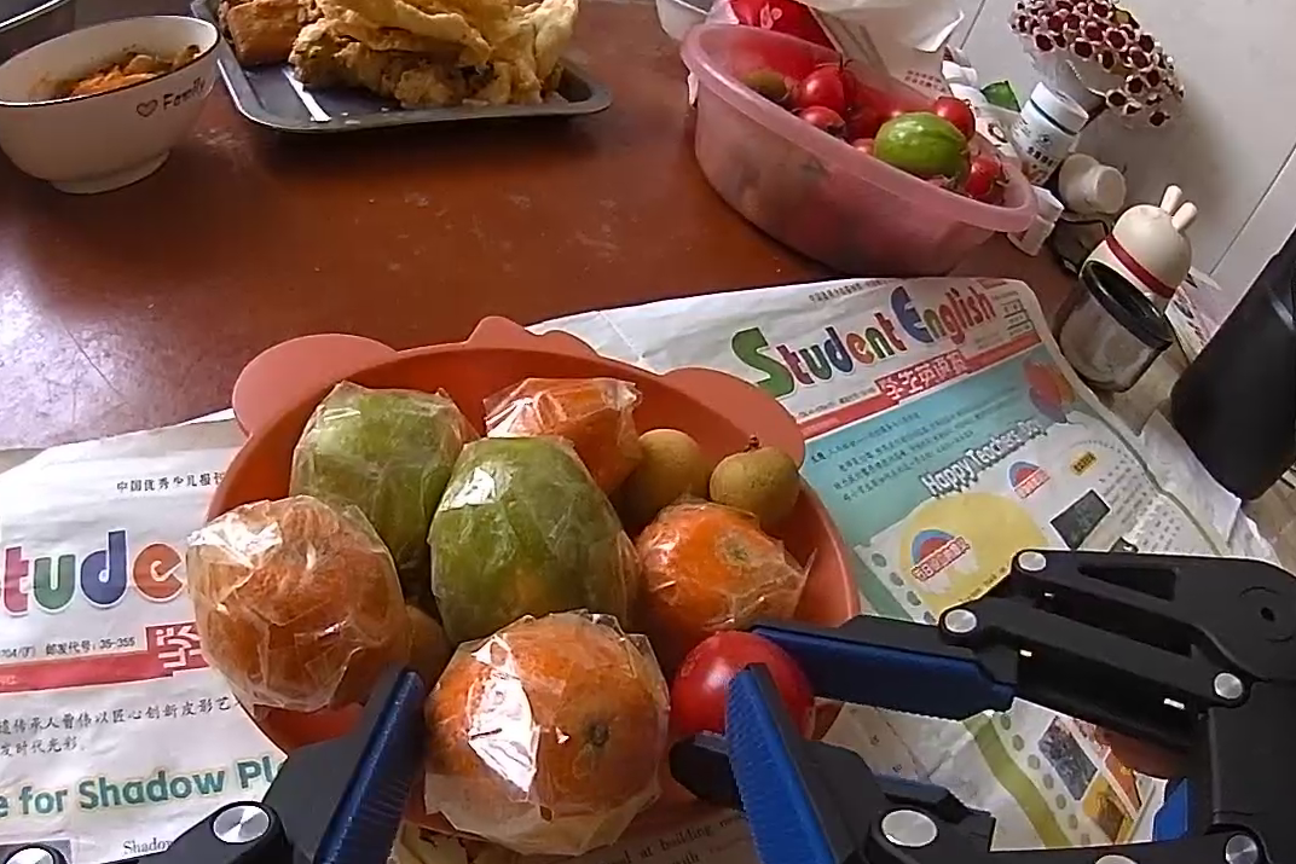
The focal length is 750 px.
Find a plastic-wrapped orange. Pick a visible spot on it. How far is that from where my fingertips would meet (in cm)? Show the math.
Where the fingertips would meet: at (569, 702), depth ≈ 13.1 cm
Plastic-wrapped orange: at (548, 718), depth ≈ 11.1 cm
Ahead = object depth - fingertip depth = 11.1 - 13.1 = -2.0 cm
Right of the fingertips ≈ -0.3 cm
Down from the fingertips ≈ -0.3 cm
Distance = √(ahead² + right² + down²) = √((-2.0)² + (-0.3)² + (-0.3)²) = 2.0 cm
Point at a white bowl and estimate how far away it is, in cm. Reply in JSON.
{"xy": [98, 140], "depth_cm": 22.9}
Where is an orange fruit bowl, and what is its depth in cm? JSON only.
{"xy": [293, 375], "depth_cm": 18.4}
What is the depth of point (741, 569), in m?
0.166
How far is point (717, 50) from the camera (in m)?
0.363
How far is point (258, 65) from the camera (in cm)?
36.6
